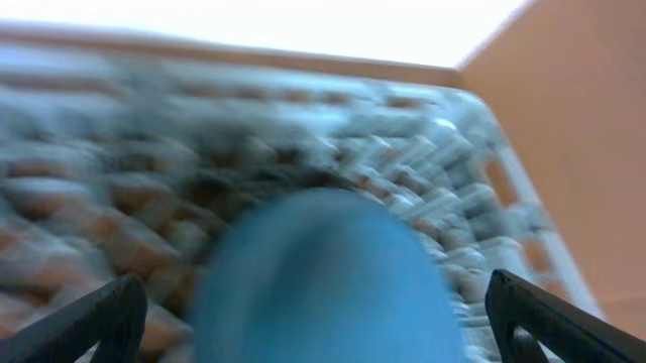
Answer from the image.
What's the as-the-crow-flies distance from the surface at (260, 230) to the surface at (564, 118)?
A) 72.6 cm
B) 45.3 cm
C) 116.6 cm

B)

Is the distance from the camera to the surface at (572, 62) smaller than the distance from the camera to the surface at (260, 230)?
A) No
B) Yes

A)

Distance of the surface at (298, 244) relative to the surface at (572, 62)?
A) 45.4 cm
B) 28.2 cm

A)

